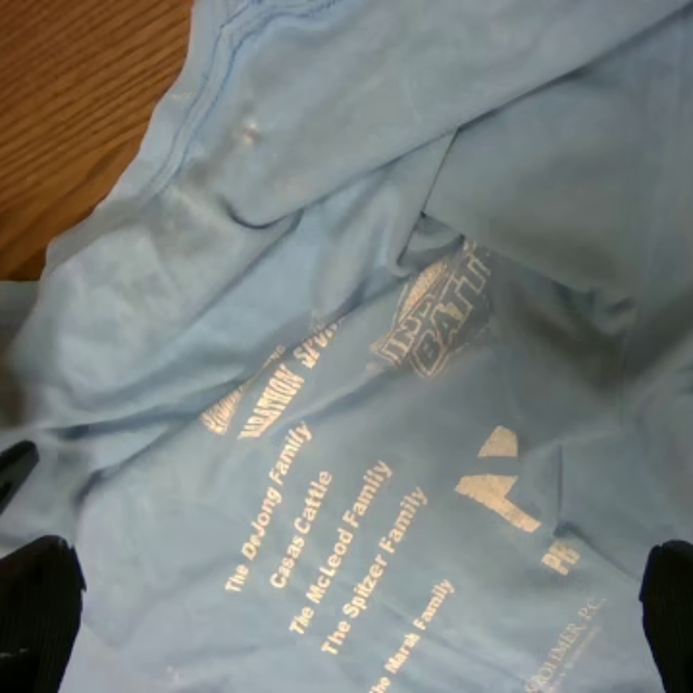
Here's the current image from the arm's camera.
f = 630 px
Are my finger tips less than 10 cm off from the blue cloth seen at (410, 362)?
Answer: no
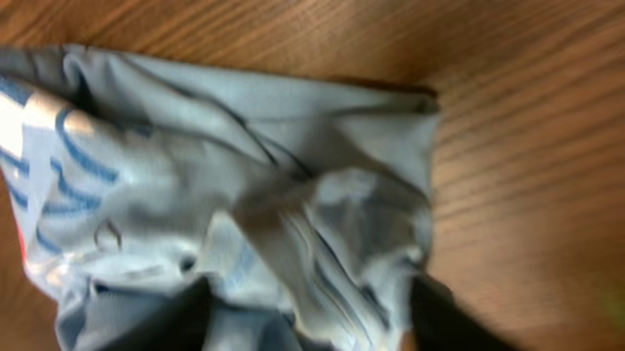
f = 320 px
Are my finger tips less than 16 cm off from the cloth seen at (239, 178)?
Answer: yes
